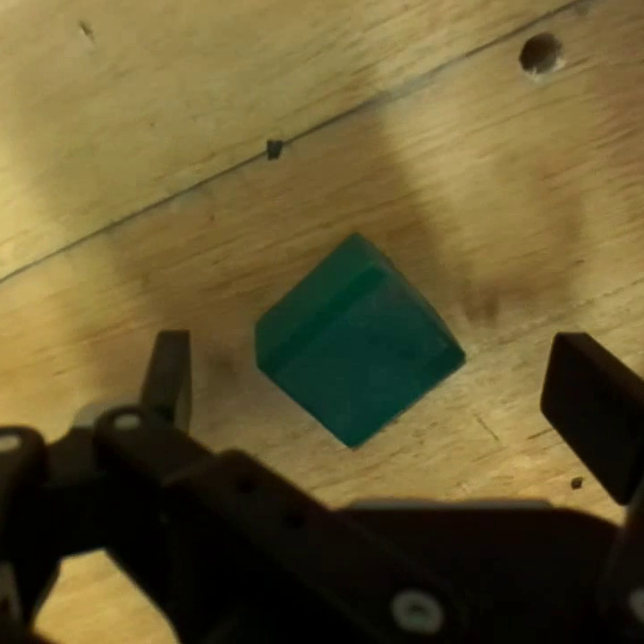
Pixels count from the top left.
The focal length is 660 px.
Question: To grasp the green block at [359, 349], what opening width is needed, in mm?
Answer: 40 mm

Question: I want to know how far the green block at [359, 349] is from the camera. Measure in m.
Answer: 0.16 m

